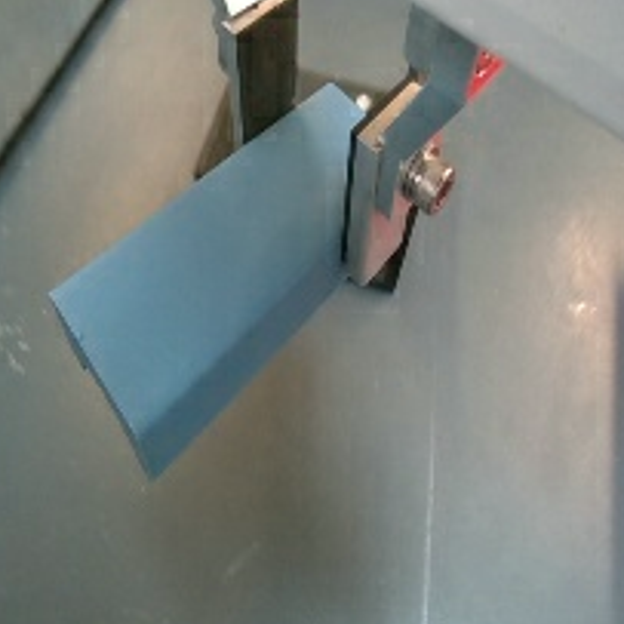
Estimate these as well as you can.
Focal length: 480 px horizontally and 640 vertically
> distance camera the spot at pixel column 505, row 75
13.7 inches
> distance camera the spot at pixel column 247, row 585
7.3 inches
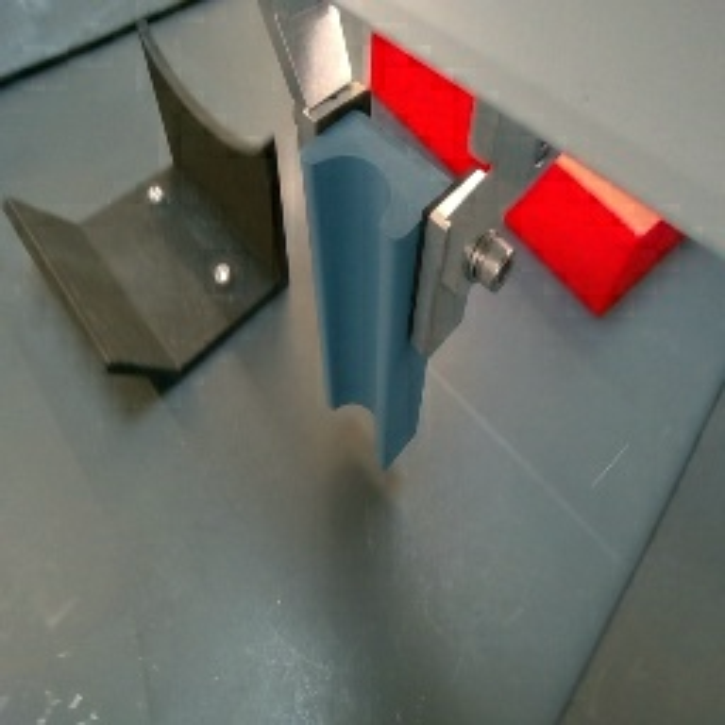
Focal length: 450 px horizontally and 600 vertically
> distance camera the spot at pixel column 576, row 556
7.9 inches
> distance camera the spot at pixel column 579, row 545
8.0 inches
